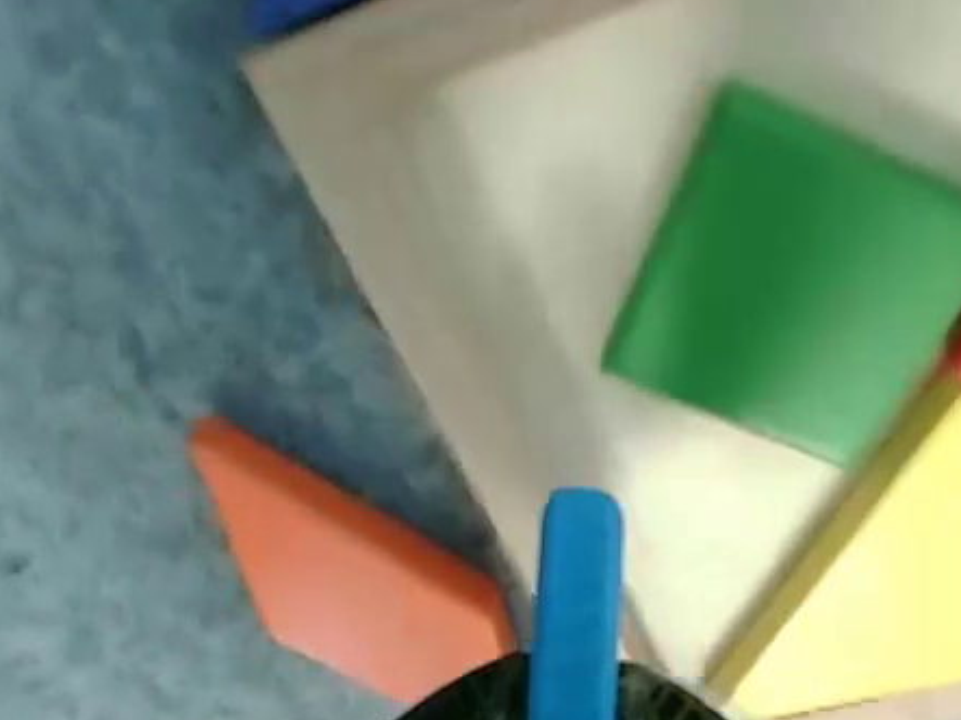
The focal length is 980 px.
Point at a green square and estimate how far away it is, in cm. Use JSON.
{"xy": [810, 276], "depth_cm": 11.4}
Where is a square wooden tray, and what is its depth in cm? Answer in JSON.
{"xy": [374, 181], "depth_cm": 11.6}
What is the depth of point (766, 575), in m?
0.144
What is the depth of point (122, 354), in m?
0.136
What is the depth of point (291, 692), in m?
0.171
